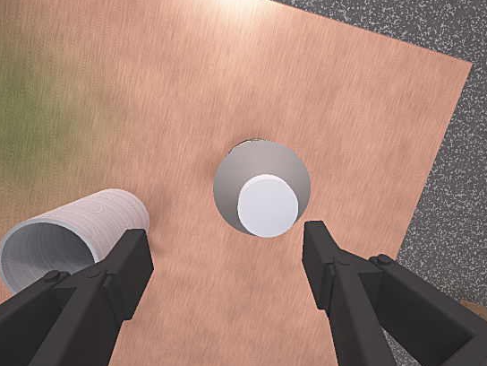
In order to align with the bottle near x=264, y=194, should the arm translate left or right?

From what I can see, right.

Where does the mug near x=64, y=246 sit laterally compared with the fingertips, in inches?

Something like 6.2 inches left.

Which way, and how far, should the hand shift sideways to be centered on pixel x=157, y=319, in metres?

Roughly 0.092 metres left.

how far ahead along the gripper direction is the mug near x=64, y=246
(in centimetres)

About 9.0 centimetres.

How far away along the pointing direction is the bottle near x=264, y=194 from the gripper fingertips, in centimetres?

Looks like 0.6 centimetres.

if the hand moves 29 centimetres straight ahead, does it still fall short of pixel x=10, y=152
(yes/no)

no

